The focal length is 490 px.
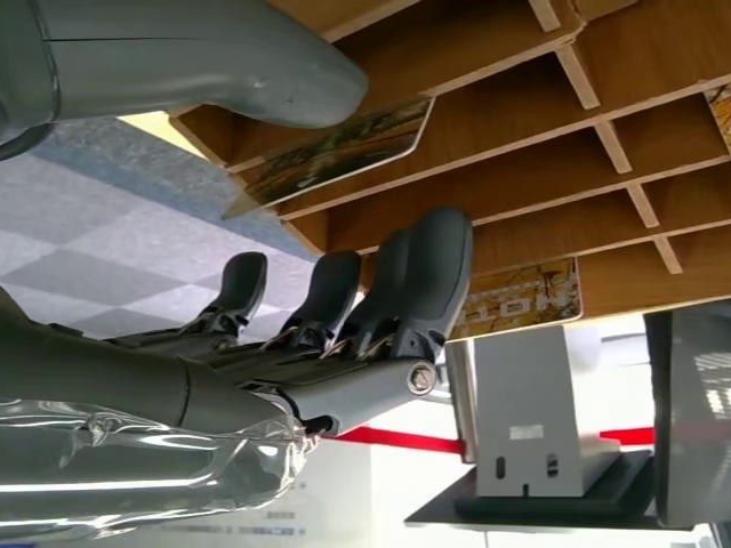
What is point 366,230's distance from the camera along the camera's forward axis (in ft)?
0.673

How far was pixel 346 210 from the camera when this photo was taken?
8.39 inches

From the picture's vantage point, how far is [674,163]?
17.5 cm

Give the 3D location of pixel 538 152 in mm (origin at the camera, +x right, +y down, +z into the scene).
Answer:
(68, -48, 193)

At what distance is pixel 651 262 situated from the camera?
223 millimetres

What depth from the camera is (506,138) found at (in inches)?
6.60

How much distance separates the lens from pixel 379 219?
20.5 cm

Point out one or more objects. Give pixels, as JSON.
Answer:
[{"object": "card", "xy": [342, 147]}]

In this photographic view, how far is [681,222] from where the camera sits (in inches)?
7.58

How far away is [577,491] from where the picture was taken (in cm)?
108.6

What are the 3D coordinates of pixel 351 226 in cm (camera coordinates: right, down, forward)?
(-0.6, -2.0, 20.9)
